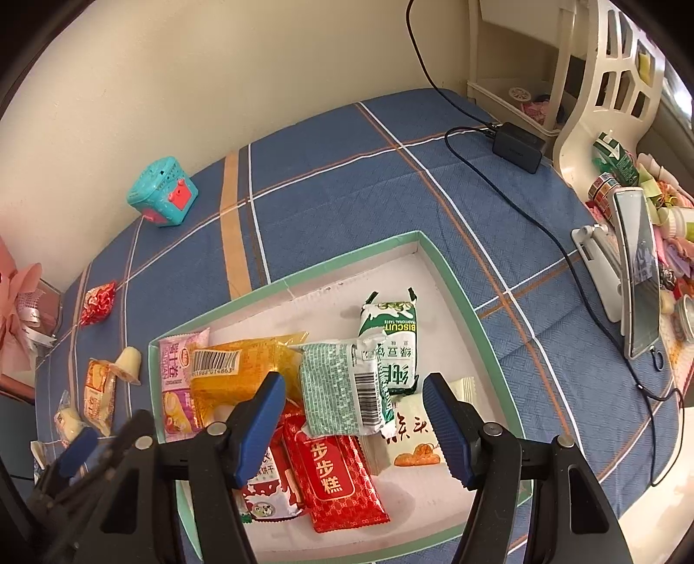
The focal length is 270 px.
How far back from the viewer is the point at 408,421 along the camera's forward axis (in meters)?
0.16

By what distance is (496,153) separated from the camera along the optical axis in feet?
0.87

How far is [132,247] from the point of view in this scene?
32.6 cm

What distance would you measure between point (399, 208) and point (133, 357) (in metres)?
0.34

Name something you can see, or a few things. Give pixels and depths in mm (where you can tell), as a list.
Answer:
- green barcoded packet [333, 391]: 154 mm
- yellow packet [251, 365]: 171 mm
- stand [635, 273]
- green-rimmed white box [330, 265]: 215 mm

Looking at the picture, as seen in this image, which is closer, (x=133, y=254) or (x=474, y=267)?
(x=474, y=267)

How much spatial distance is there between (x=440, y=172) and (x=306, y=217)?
0.16m

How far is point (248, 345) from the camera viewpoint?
7.24 inches

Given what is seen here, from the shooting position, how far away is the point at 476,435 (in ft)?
0.22

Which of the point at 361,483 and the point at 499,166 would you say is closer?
the point at 361,483

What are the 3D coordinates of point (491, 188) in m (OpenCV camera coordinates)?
(0.156, -0.130, 0.248)

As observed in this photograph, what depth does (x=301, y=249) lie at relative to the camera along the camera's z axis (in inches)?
9.95

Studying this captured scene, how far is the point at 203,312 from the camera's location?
24.8 centimetres

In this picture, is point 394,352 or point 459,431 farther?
point 394,352

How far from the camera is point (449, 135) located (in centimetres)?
29.1

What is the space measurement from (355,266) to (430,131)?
0.24 meters

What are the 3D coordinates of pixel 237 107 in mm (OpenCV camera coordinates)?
(-188, -326, 318)

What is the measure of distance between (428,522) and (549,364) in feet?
0.53
